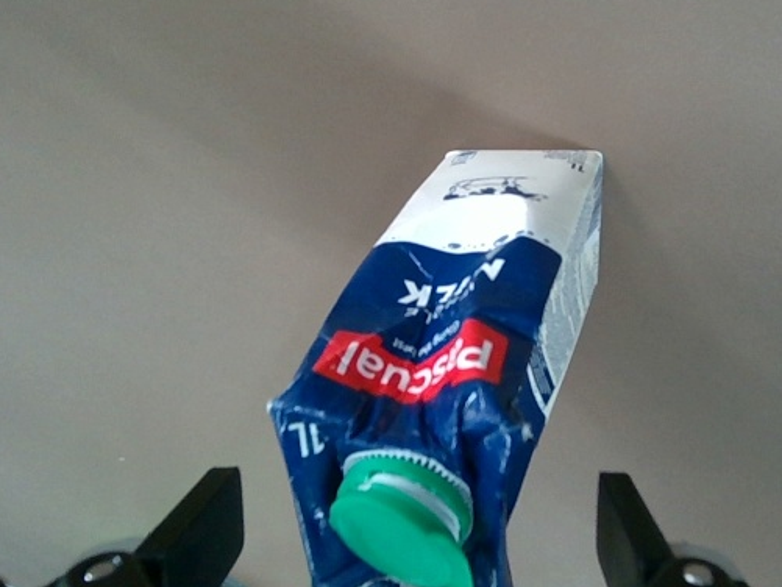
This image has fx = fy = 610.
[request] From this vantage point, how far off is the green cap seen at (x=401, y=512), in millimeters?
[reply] It's roughly 120 mm from the lens.
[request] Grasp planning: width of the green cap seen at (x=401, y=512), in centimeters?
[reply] Maybe 3.0 cm.
